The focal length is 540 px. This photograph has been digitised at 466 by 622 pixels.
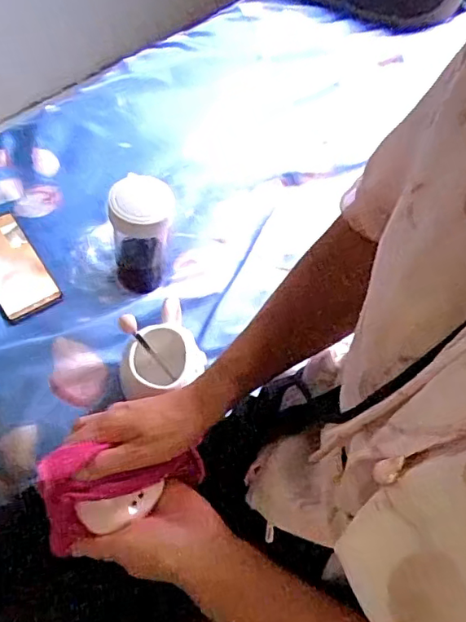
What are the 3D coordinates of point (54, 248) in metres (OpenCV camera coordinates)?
(-0.236, -0.082, 0.708)

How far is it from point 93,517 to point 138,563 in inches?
2.16

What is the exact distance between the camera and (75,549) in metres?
0.439

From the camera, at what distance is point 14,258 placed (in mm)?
688

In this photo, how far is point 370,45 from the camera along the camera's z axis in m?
1.021

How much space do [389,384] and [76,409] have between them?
1.344 ft

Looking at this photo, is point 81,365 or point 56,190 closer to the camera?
point 81,365

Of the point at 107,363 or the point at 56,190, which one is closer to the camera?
the point at 107,363

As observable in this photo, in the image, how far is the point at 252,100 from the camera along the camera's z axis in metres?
0.916

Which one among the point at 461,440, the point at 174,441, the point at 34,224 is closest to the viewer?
the point at 461,440

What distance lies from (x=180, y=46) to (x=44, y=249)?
0.499m

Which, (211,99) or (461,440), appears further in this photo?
(211,99)

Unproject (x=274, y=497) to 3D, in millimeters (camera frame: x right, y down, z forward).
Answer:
(34, 151, 429)

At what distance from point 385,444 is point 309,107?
30.60 inches

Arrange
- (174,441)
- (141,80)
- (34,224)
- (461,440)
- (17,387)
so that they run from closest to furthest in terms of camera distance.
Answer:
(461,440) < (174,441) < (17,387) < (34,224) < (141,80)

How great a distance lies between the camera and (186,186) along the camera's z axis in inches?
31.06

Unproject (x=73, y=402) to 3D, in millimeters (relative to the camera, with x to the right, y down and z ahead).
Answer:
(-180, 104, 596)

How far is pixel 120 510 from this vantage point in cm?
44.1

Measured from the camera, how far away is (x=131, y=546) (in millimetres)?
421

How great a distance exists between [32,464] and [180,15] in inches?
49.99

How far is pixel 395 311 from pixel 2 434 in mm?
470

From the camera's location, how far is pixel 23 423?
1.897 ft

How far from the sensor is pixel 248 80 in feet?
3.112
